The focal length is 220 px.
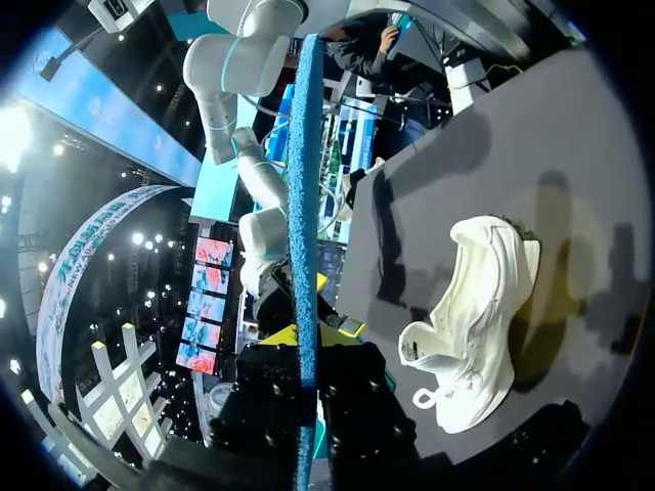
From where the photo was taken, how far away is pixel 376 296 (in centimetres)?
61.2

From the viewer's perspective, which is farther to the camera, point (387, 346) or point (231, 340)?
point (231, 340)

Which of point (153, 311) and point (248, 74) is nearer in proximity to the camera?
point (248, 74)

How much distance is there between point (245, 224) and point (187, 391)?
7.793m

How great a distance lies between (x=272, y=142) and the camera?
231.0cm

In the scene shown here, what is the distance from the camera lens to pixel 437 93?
1.182 m

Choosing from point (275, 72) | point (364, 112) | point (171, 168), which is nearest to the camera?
point (275, 72)

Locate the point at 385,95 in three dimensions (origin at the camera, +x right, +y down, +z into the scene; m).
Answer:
(0.497, -1.137, 1.312)

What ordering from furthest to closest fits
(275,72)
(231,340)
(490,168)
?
(231,340) → (275,72) → (490,168)

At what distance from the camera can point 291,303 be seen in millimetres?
325

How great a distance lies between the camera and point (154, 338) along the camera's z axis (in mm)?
4282

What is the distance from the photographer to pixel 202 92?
11.55 inches

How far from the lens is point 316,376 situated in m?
0.072

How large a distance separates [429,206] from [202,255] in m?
6.718

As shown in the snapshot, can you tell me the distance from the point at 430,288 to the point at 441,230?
4.59 inches

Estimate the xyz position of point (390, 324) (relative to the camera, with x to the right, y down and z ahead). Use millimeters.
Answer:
(176, 200, 496)

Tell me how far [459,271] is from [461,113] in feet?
1.120

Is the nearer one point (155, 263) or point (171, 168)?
point (171, 168)

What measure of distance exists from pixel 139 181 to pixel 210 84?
5.136 meters

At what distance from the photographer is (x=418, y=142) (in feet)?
1.602

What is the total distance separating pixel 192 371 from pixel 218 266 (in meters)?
3.599

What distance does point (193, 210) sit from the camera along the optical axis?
2.078 meters

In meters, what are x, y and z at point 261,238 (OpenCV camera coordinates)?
(-0.120, -0.012, 0.434)
